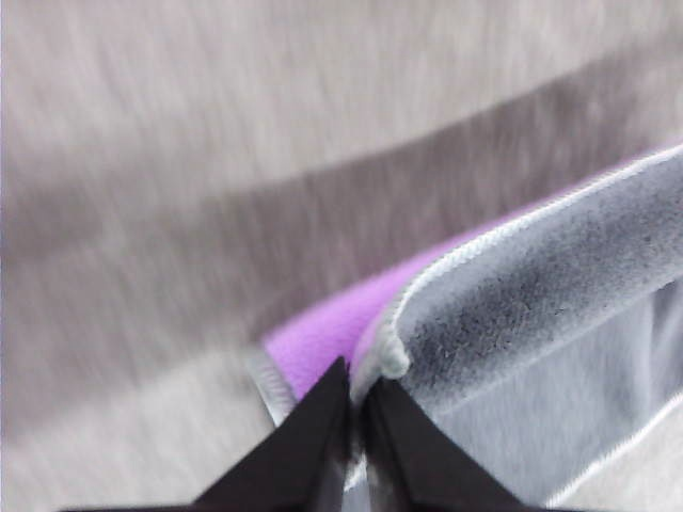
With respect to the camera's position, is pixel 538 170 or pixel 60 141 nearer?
pixel 60 141

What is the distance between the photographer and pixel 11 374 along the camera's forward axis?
123mm

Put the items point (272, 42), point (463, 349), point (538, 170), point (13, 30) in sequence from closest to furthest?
point (13, 30)
point (272, 42)
point (463, 349)
point (538, 170)

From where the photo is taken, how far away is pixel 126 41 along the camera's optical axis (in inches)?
5.09

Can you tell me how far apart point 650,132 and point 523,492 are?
0.567 ft

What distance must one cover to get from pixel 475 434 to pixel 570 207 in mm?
97

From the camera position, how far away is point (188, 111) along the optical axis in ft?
0.451

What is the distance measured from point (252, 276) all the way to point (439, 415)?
0.272 feet

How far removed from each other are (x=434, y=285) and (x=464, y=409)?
5.5cm

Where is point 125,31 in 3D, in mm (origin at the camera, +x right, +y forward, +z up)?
(-61, 129, 59)

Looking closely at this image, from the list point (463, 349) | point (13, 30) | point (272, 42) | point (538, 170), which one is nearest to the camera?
point (13, 30)

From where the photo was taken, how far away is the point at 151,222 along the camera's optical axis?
0.135m

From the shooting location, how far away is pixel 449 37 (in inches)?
6.86

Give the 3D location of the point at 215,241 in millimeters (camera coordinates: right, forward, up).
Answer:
(-41, 143, 4)

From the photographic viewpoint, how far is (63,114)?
0.408 ft

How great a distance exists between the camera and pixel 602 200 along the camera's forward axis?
19.9 centimetres

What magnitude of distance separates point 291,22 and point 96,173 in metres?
0.072

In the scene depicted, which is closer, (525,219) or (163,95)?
(163,95)

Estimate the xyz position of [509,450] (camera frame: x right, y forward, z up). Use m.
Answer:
(0.063, 0.200, -0.080)

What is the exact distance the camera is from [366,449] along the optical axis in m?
0.110

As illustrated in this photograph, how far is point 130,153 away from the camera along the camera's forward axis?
0.432 feet

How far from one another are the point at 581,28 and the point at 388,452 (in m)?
0.196

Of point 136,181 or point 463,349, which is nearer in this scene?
point 136,181
